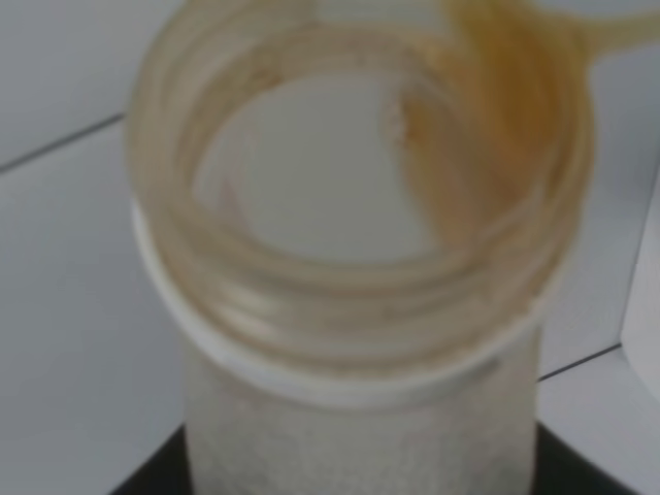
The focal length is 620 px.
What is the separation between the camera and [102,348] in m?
0.274

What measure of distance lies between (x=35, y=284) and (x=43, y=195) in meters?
0.042

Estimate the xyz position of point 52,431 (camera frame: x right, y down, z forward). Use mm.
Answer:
(-129, 82, 288)

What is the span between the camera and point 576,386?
37.3 cm

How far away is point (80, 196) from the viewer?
0.234 meters

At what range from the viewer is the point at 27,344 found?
266mm

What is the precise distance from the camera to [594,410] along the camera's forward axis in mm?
371

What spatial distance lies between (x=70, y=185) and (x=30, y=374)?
9.5 cm

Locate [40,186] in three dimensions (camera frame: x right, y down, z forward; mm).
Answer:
(-106, -24, 228)

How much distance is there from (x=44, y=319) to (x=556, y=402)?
28.2cm

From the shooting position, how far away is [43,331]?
0.869ft

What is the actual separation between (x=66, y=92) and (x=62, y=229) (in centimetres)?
5.7

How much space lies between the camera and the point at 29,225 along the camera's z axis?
236 millimetres

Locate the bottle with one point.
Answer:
(361,310)

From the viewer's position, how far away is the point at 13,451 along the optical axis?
0.288 meters
